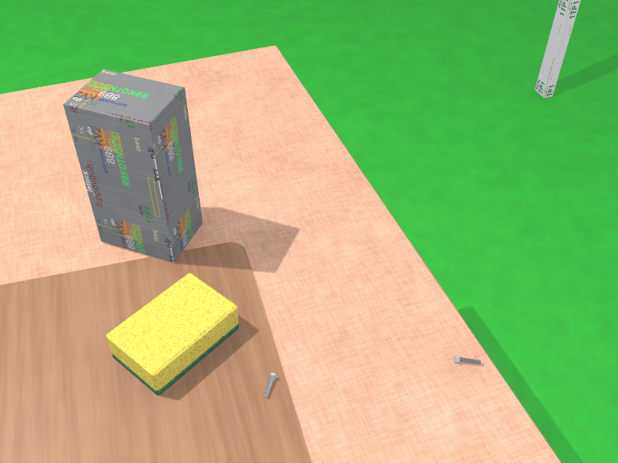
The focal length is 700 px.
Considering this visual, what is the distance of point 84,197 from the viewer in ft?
2.512

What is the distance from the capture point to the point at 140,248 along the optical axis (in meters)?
0.696

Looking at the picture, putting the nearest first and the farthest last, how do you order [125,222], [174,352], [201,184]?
1. [174,352]
2. [125,222]
3. [201,184]

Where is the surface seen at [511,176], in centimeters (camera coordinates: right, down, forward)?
(57.0, -15.5, 195.4)

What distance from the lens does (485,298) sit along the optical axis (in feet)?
5.336

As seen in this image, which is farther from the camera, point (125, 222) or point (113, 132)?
point (125, 222)

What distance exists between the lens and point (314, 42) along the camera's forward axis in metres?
2.489

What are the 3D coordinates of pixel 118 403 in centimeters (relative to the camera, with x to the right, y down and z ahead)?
(-15.8, 14.3, 57.7)

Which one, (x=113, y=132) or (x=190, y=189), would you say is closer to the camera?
(x=113, y=132)

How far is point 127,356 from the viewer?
579 millimetres

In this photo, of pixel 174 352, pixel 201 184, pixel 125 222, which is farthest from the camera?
pixel 201 184

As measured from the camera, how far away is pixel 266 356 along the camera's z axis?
612 mm

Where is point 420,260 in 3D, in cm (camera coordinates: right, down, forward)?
(11.2, 2.9, 70.1)

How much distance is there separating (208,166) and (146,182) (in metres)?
0.185

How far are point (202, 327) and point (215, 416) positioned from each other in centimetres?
7.5

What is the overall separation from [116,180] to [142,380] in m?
0.185

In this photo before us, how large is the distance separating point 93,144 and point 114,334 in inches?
6.68

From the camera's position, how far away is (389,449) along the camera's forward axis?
550mm

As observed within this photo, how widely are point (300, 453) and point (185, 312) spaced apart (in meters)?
0.156

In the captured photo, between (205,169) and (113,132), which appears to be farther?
(205,169)

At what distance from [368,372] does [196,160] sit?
1.141ft

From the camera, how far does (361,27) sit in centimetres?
257.7

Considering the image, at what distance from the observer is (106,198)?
0.663 meters
